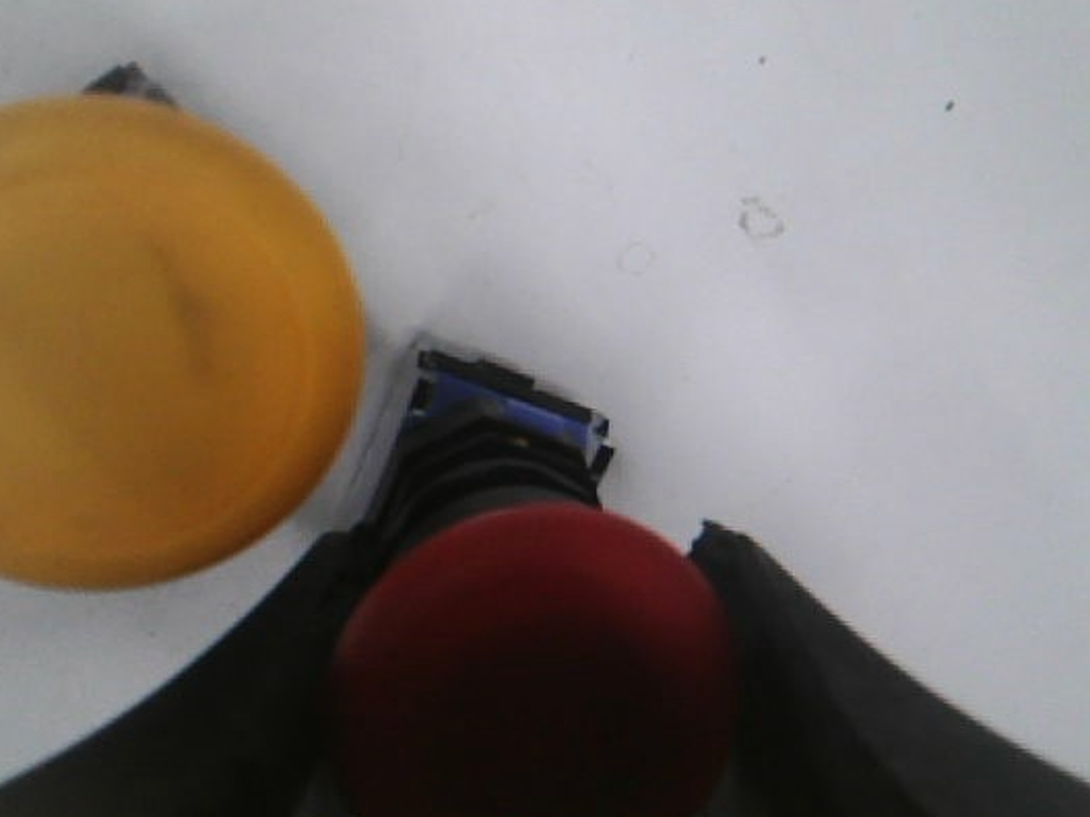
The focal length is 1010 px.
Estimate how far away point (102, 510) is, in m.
0.08
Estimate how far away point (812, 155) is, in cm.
17.4
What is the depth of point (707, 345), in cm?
17.6
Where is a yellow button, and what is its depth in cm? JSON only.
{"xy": [120, 333], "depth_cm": 7.5}
